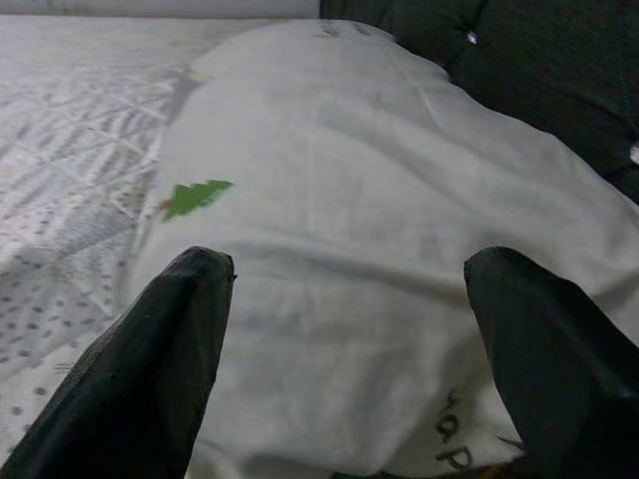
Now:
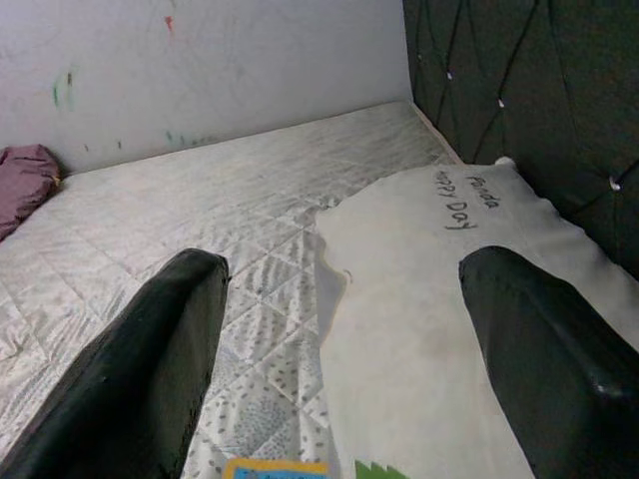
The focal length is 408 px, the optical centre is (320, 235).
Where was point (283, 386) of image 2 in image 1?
[124, 205]
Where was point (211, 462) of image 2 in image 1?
[18, 256]
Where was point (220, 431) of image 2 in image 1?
[37, 233]
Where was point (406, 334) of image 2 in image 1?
[255, 94]
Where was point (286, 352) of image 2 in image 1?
[135, 180]
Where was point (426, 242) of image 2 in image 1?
[294, 44]
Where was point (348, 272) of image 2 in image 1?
[211, 77]
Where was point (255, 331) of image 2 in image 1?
[103, 161]
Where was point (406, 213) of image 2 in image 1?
[281, 31]
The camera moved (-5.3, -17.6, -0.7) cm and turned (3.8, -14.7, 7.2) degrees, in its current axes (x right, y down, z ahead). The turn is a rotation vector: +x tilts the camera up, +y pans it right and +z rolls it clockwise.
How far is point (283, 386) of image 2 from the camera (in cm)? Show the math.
Match in image 1: (124, 205)
Lens distortion: small
With the camera's turn undone = (124, 205) rotated by (-3.8, 14.7, -7.2) degrees = (241, 250)
Shift in y = 250 - 386 = -136 px
Pixels from centre = 250 - 235 = 15 px
Depth = (focal length * move down - pixels from centre * move ahead) / shift = (408 * (-17.6) - 15 * (-0.7)) / (-136) = (-7180.8 - (-10.5)) / (-136) = -7170.3 / (-136) = 52.7 cm
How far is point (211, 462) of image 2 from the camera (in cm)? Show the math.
Match in image 1: (18, 256)
Lens distortion: small
With the camera's turn undone = (18, 256) rotated by (-3.8, 14.7, -7.2) degrees = (161, 306)
Shift in y = 306 - 462 = -156 px
Pixels from centre = 306 - 235 = 71 px
Depth = (focal length * move down - pixels from centre * move ahead) / shift = (408 * (-17.6) - 71 * (-0.7)) / (-156) = (-7180.8 - (-49.7)) / (-156) = -7131.1 / (-156) = 45.7 cm
